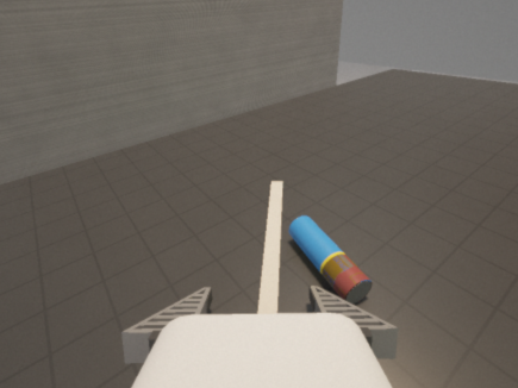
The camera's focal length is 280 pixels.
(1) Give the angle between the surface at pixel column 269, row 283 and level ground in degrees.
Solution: 0
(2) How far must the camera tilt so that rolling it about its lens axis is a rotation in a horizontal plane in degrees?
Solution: 56
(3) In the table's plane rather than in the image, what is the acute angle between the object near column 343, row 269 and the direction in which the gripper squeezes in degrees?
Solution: 66
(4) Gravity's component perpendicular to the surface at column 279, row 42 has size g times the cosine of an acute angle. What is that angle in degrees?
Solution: 90
